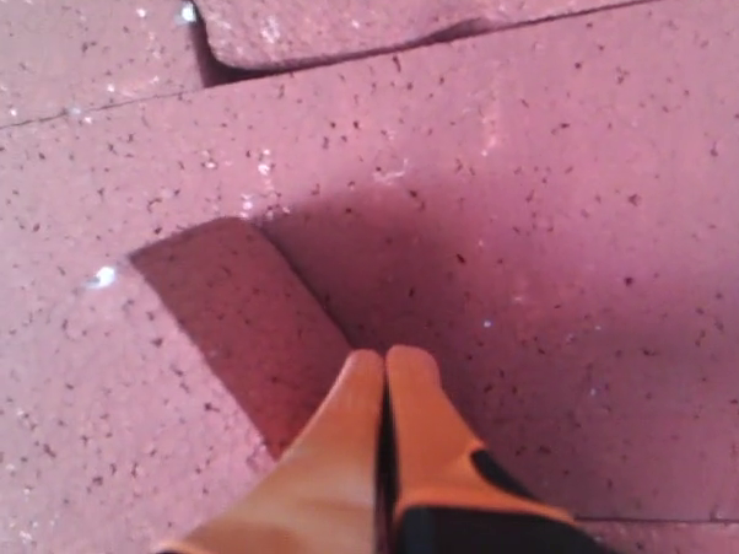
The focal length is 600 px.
Prompt: Are my fingertips within 1 in of the flat brick at (x=553, y=272)? Answer yes or no.
Response: no

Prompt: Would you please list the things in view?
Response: I can see reddish-pink, dark-speckled brick-like blocks and the two orange fingers of a gripper with black parts.

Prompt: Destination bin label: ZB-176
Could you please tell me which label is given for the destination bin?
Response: ZB-176

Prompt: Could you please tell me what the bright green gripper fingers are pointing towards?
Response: The fingers are actually orange, and they point towards a reddish-pink speckled surface.

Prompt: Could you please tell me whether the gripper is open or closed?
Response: The gripper looks closed, with its two fingertips nearly touching.

